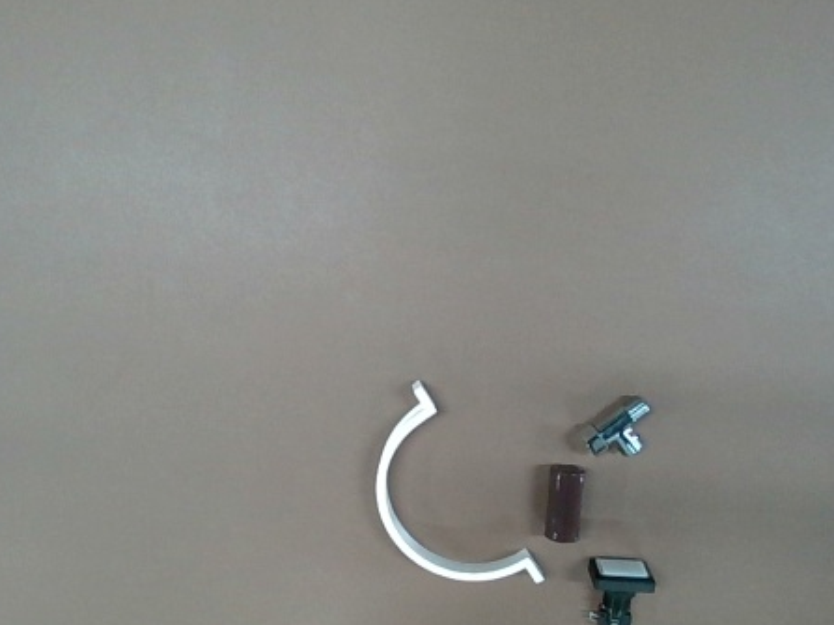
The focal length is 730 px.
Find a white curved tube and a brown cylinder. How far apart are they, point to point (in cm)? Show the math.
White curved tube: at (428, 560), depth: about 62.3 cm
Brown cylinder: at (564, 491), depth: about 60.1 cm
Offset across the image: about 12.8 cm
Depth offset = 62.3 - 60.1 = 2.2 cm
Straight-line distance = sqrt(offset across the image^2 + depth offset^2) = sqrt(12.8^2 + 2.2^2) = 13.0 cm
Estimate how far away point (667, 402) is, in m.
0.60
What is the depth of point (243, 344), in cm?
61.1
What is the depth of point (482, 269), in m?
0.59
